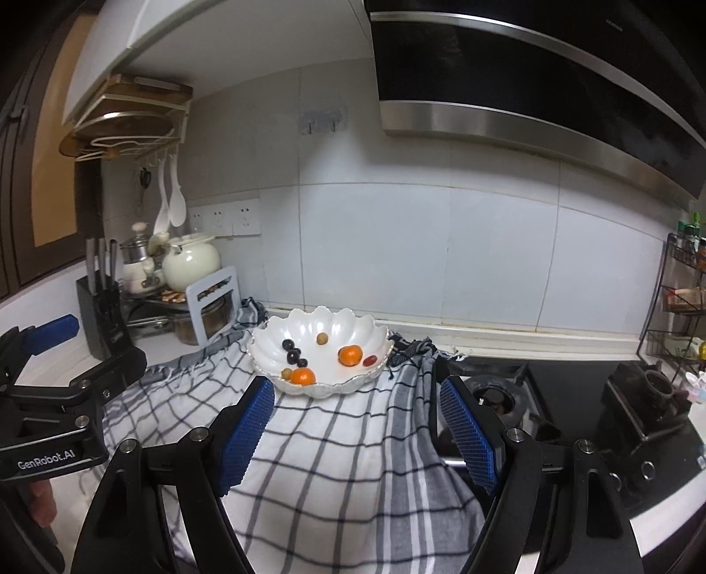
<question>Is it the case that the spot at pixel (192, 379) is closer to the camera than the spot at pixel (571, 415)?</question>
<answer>no</answer>
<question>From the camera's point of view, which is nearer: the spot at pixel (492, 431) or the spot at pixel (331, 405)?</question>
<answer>the spot at pixel (492, 431)</answer>
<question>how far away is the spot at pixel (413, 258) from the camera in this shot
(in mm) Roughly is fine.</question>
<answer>582mm</answer>
